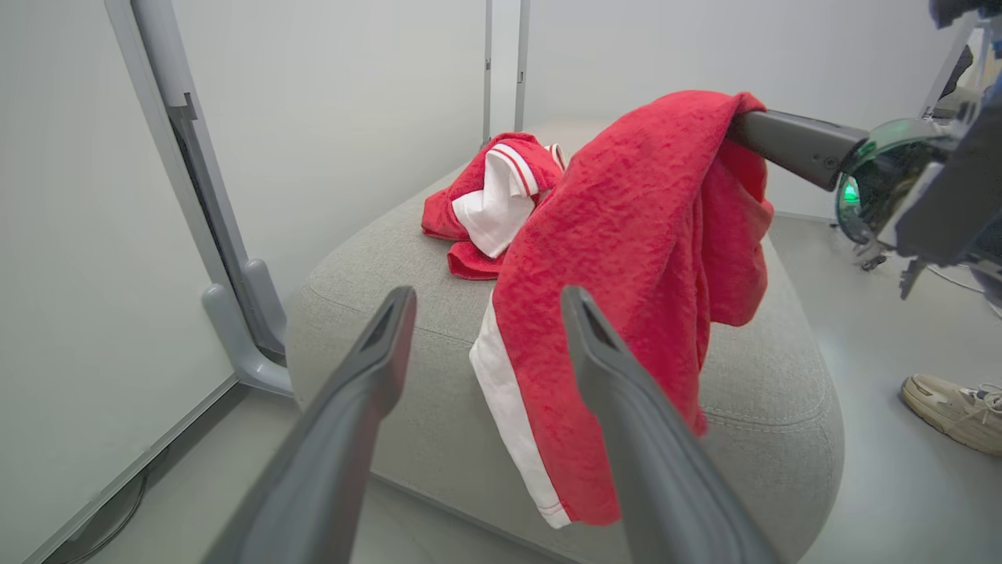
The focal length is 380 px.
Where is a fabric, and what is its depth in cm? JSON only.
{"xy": [645, 232], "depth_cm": 18.8}
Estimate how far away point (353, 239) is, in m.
0.485
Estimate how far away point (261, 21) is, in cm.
55.5
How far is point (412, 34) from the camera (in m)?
0.917
